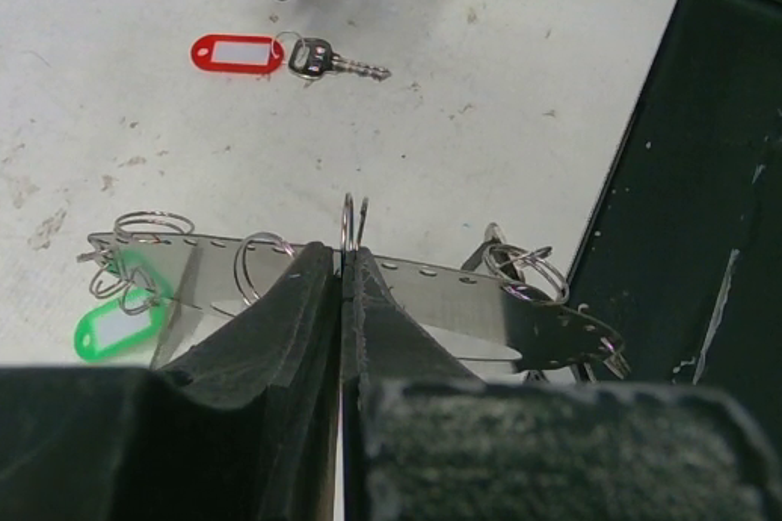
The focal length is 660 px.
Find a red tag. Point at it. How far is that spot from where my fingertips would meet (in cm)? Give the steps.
Where the fingertips would meet: pixel (340, 257), depth: about 14.9 cm
Red tag: pixel (227, 53), depth: about 34.8 cm
Ahead = object depth - fingertip depth = 34.8 - 14.9 = 19.9 cm
Right of the fingertips: about -6.7 cm
Down from the fingertips: about -8.6 cm
Straight-line distance = sqrt(ahead^2 + right^2 + down^2) = sqrt(19.9^2 + (-6.7)^2 + (-8.6)^2) = 22.7 cm
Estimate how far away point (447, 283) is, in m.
0.158
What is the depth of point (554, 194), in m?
0.320
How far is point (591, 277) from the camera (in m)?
0.304
